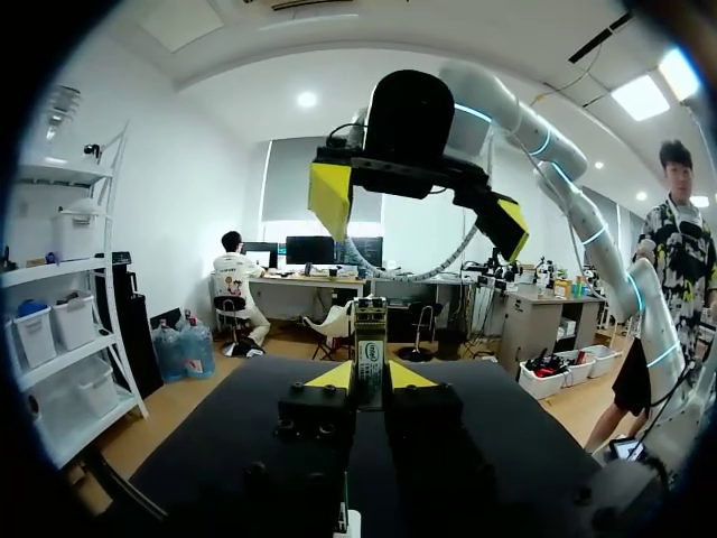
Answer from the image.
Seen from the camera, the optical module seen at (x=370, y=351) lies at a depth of 10.3 cm.
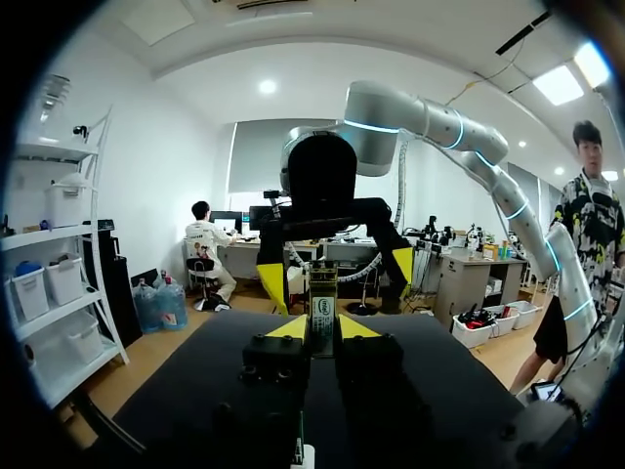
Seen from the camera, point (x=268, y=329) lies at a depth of 49.1 cm.
